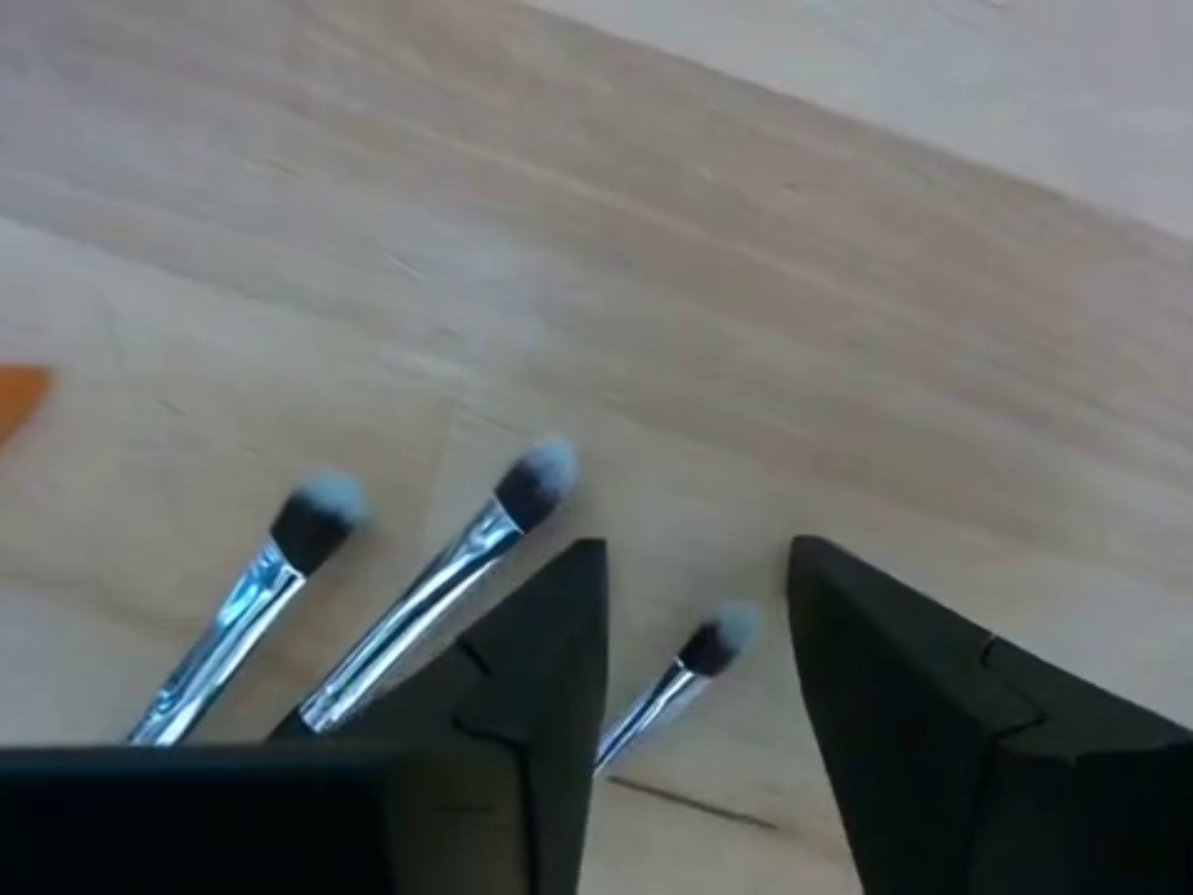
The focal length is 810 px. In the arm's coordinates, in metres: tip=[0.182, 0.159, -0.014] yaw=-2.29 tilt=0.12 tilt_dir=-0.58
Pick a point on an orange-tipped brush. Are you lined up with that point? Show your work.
Orange-tipped brush: at (6, 394)
Where the gripper would land: (716, 574)
Offset right in the image ≈ -0.093 m
Offset up in the image ≈ 0.025 m
Image right, in the arm's axes = (cos(yaw), sin(yaw)) = (cos(-2.29), sin(-2.29)) = (-0.659, -0.752)
Image up, in the arm's axes = (-sin(yaw), cos(yaw)) = (0.752, -0.659)
Move = offset right × image right + offset up × image up = -0.093 × (-0.659, -0.752) + 0.025 × (0.752, -0.659) = (0.080, 0.053) m
Target = tip + move = (0.182, 0.159) + (0.080, 0.053) = (0.262, 0.212) m
Distance to move = √(0.080² + 0.053²) = 0.096 m
Lined up (within 0.02 m)? 0.096 ≥ 0.02, so no
